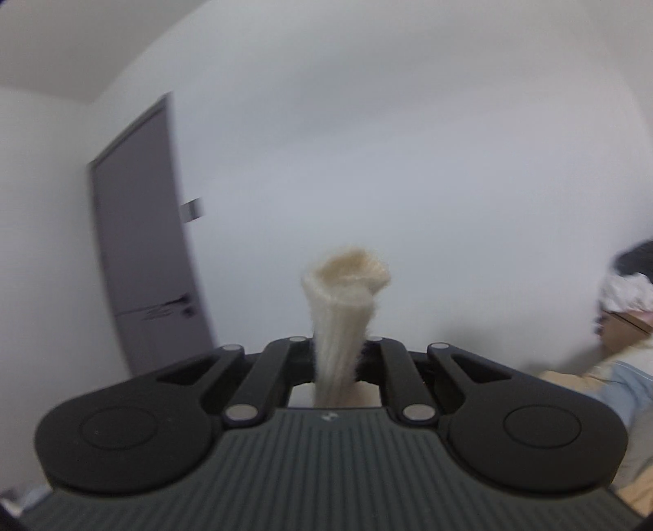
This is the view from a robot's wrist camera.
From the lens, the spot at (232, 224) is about 129.7cm away.
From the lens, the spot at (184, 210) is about 139.3cm away.
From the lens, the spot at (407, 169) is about 104.6cm away.
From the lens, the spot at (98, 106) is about 161.4cm away.
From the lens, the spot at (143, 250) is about 153.1cm away.
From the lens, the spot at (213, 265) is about 135.7cm away.
